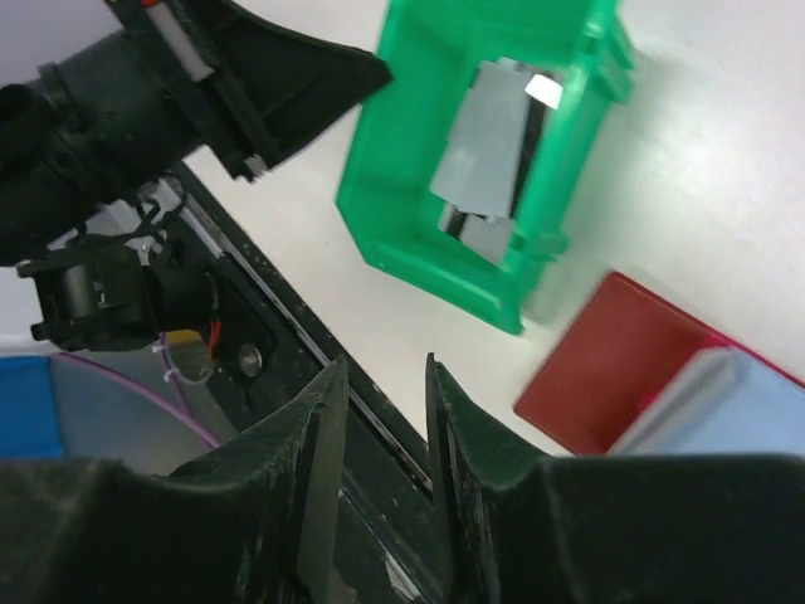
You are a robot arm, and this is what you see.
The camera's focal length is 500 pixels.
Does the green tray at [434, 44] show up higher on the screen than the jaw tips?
Yes.
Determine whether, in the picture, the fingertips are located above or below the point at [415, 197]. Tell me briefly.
In the picture, the fingertips are below the point at [415, 197].
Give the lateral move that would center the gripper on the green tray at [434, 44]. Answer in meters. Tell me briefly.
Around 0.025 m right.
